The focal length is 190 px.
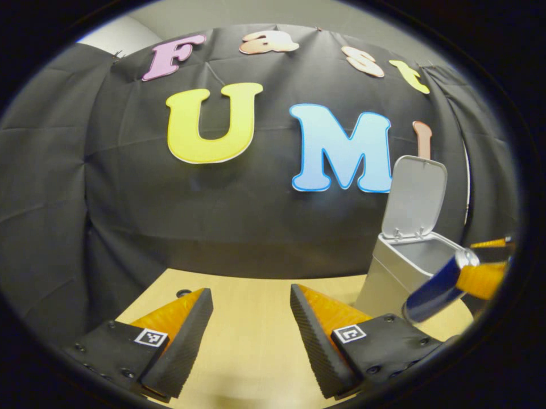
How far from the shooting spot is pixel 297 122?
517 mm

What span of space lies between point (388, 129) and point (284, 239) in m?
0.578

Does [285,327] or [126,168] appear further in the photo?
[126,168]

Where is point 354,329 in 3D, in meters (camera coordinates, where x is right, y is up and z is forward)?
(0.046, -0.071, 0.066)

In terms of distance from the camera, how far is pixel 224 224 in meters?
0.596

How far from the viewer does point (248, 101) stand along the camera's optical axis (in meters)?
0.507

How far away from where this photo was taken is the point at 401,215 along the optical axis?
0.358 meters

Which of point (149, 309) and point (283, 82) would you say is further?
point (283, 82)

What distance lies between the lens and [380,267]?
1.093 feet

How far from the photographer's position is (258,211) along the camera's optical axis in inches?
22.85

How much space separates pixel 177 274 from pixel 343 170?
762 millimetres

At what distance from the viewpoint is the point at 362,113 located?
1.603 feet

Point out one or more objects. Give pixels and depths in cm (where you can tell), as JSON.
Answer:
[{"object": "wooden table", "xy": [253, 346], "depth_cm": 32.3}, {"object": "bin", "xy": [410, 263]}, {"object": "blue can", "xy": [439, 284]}]

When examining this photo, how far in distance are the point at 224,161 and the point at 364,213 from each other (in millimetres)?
494

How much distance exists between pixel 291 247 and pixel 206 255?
0.316 m

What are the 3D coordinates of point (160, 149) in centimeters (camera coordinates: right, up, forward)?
(-39.9, 23.3, 54.2)

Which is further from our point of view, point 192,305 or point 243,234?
point 243,234

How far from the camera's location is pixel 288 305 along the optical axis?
1.641 ft
